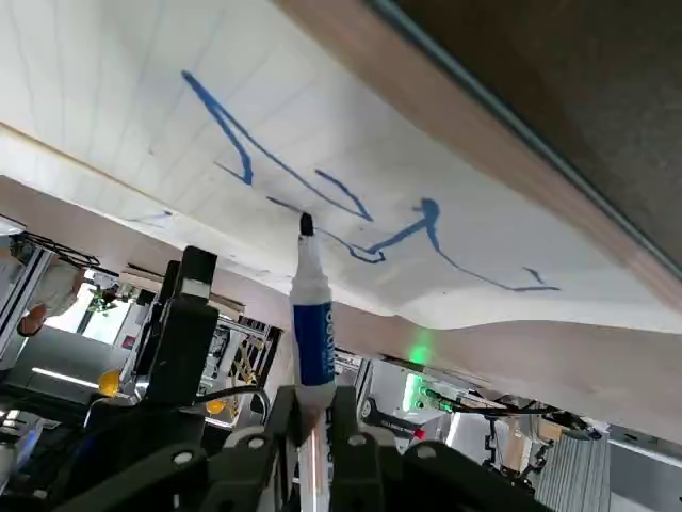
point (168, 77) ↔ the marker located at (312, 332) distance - 9 cm
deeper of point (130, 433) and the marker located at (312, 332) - point (130, 433)
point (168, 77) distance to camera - 8 cm
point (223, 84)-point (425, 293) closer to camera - point (223, 84)
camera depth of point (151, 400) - 23 cm
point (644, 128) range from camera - 6 cm
